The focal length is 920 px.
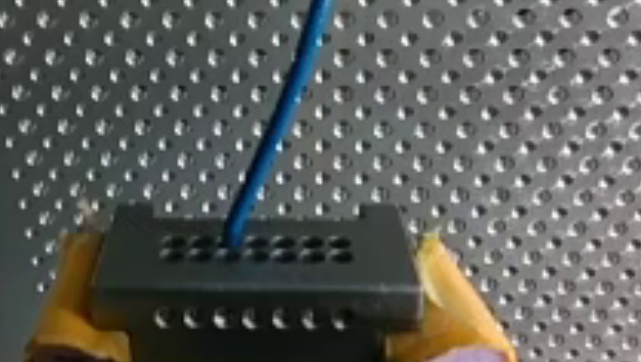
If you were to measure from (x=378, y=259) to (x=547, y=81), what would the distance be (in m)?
0.338

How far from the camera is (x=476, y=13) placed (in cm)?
42.6

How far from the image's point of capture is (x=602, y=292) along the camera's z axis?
20.41 inches

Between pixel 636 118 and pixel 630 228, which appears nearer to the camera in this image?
pixel 636 118

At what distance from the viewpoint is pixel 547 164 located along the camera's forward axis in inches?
18.56

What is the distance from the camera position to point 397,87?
444 millimetres

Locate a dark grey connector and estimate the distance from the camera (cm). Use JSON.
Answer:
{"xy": [256, 256], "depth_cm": 12.4}

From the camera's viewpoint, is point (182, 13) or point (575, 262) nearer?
point (182, 13)

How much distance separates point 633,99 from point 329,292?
1.193ft

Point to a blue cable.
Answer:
(320, 4)

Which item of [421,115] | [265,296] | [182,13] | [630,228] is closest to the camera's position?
[265,296]

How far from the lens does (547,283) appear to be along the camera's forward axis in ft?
1.689

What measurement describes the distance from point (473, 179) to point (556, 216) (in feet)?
0.164

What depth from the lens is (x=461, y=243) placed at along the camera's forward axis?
499 mm

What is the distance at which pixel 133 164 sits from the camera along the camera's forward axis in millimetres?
472

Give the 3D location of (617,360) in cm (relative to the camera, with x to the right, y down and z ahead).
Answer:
(16.7, 10.1, 54.7)

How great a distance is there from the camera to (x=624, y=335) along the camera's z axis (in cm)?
53.6

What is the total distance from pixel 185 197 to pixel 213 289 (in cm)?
37.3

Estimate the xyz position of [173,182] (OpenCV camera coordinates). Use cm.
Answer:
(-7.7, 0.1, 47.9)
